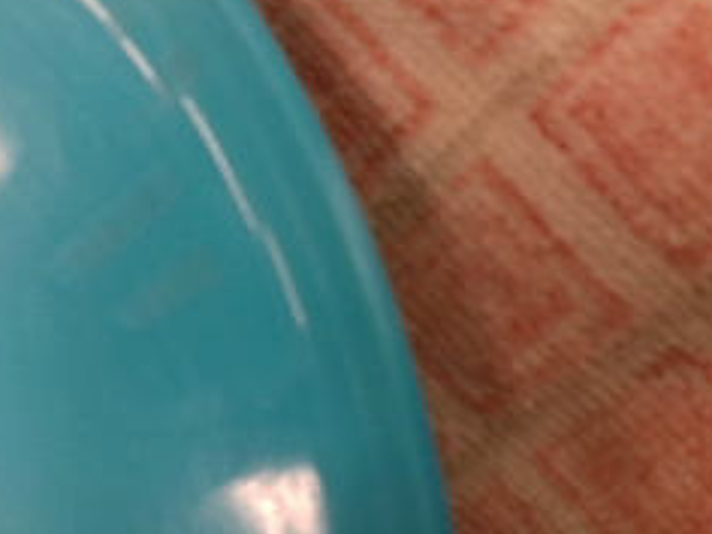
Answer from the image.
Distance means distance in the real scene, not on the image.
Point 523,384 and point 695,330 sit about 15 mm from each other.
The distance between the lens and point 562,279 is 77 mm.
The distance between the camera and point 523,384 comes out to 80 mm.
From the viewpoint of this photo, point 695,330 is 74 mm away.
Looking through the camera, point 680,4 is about 69 mm away.
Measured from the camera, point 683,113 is 71 mm away.
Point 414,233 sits 81 mm from the camera.
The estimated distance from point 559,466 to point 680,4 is 39 mm.
